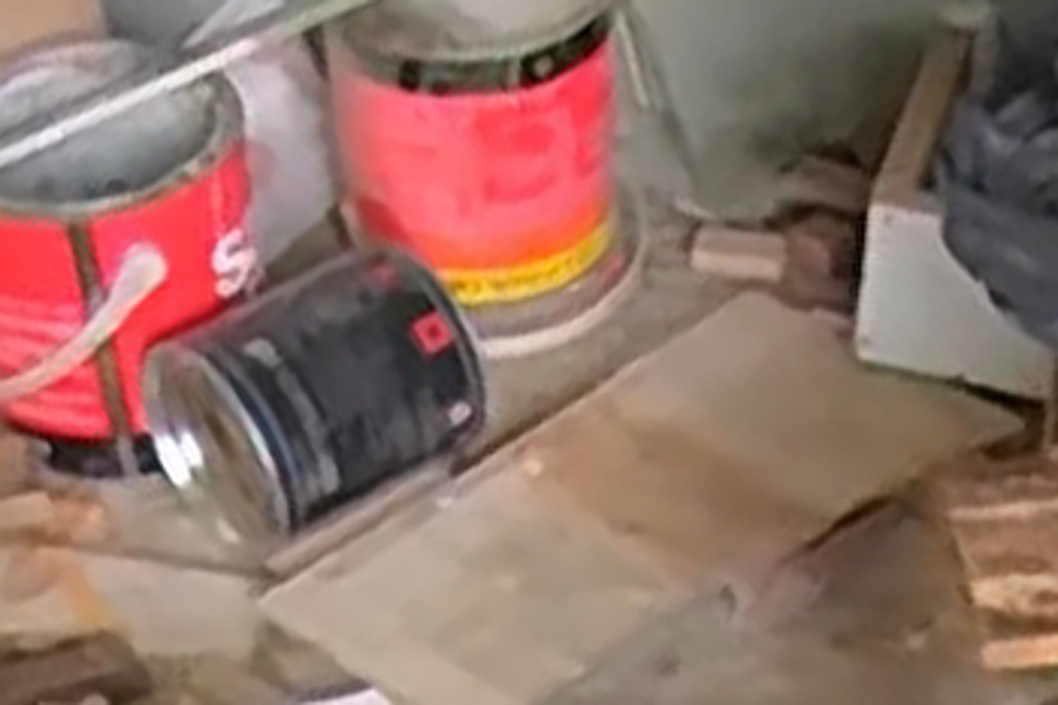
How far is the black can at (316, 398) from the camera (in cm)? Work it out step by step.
Opposite edges: (165, 478), (465, 320)
True size ≈ 16.0 cm
Size in the image = √((465 − 165)² + (478 − 320)²) = 339 px
Focal length ≈ 2320 px
Depth = focal length × true size ÷ size in the image = 2320 × 16.0 ÷ 339 = 109.5 cm
